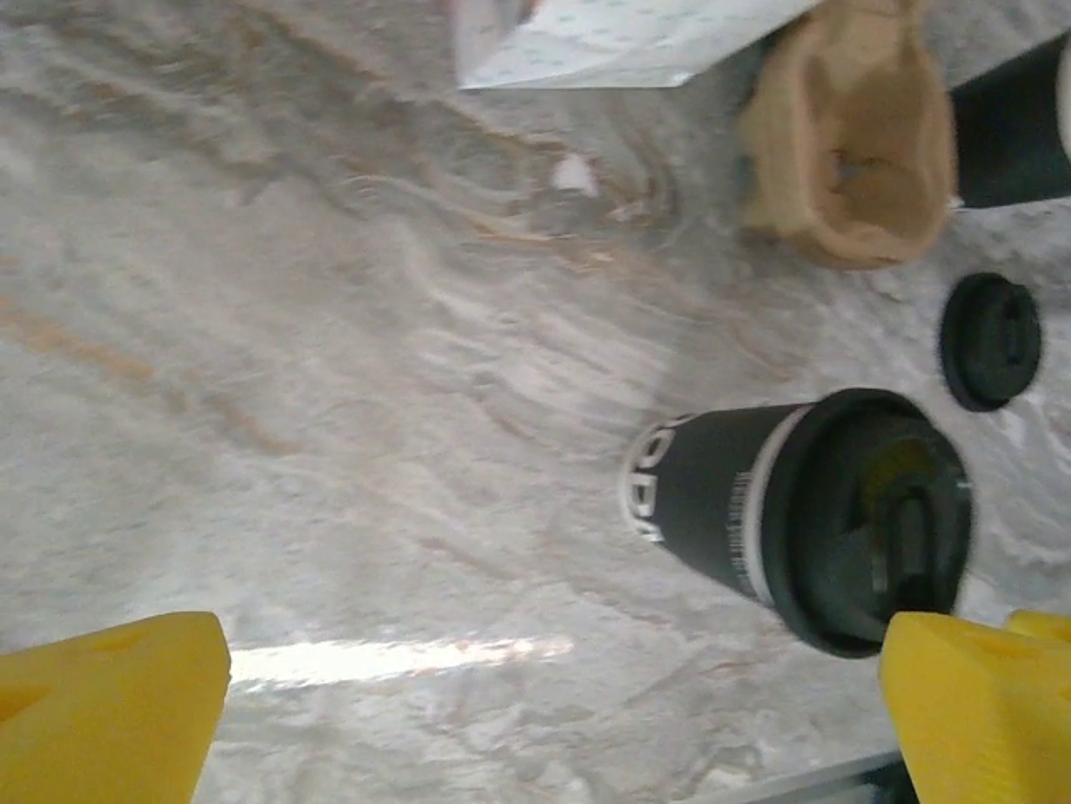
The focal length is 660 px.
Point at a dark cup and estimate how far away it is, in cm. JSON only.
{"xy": [824, 510], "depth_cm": 19.4}
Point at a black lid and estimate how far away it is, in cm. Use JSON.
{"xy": [991, 327], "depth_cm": 39.5}
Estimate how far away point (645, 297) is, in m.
0.30
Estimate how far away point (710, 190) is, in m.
0.32
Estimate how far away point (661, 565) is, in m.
0.31
